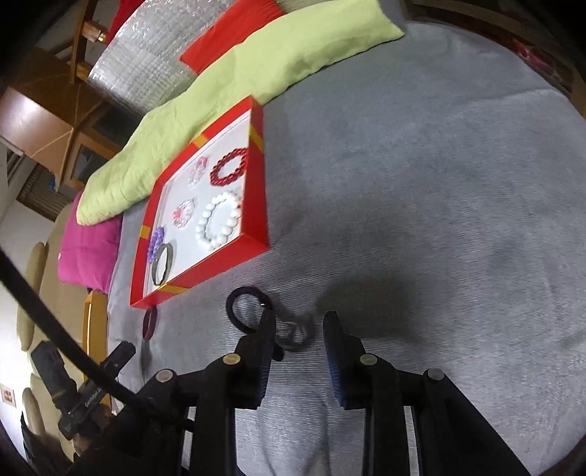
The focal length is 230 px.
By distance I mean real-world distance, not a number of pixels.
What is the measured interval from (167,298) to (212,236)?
0.11 metres

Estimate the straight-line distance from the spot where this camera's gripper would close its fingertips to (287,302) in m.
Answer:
0.03

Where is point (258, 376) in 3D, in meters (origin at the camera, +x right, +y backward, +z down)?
(-0.014, -0.075, 0.044)

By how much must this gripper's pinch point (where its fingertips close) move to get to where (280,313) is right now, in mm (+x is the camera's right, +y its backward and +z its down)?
(-12, -25, 2)

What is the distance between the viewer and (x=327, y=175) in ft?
0.57

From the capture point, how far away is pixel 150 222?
349mm

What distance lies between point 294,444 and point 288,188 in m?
0.20

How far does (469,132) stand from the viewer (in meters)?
0.12

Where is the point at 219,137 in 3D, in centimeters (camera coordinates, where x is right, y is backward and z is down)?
(-13.1, -32.3, -20.1)

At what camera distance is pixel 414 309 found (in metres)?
0.11

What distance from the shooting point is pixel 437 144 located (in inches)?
5.15

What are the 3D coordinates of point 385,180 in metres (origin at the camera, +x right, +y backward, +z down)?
(0.063, -0.146, -0.056)

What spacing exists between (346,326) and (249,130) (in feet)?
0.72

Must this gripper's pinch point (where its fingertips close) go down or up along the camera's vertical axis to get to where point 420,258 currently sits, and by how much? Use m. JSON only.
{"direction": "up", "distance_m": 0.036}

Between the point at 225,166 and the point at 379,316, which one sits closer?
the point at 379,316

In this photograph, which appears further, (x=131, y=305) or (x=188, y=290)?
(x=131, y=305)

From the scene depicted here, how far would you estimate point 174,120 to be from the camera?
1.079ft

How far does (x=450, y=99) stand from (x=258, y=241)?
0.22 m

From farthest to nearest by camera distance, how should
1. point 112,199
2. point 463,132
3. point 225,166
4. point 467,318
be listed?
point 112,199 > point 225,166 > point 463,132 > point 467,318

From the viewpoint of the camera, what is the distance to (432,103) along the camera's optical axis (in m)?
0.14

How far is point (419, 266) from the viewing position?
0.378 feet

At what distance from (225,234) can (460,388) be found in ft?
0.71

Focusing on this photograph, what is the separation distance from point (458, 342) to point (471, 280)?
34 millimetres

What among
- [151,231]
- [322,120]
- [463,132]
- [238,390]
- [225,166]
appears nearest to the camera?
[238,390]

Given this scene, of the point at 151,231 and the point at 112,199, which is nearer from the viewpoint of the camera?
the point at 151,231

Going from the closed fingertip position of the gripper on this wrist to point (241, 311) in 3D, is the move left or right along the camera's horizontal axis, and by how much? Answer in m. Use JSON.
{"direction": "left", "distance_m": 0.046}

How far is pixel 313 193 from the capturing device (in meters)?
0.18
